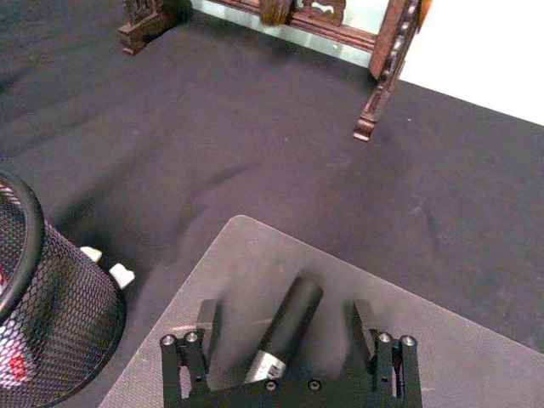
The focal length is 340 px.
What is the distance between the camera and the point at <178, 296>? Report lengths in m. Answer in JSON.

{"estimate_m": 0.203}

I'd like to know which is nearer the camera: the point at <409, 103> or the point at <518, 365>. Answer in JSON.

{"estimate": "point at <518, 365>"}

Estimate the distance between the camera and the point at <528, 221>. Report lengths in m. Answer in JSON.

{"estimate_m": 0.238}

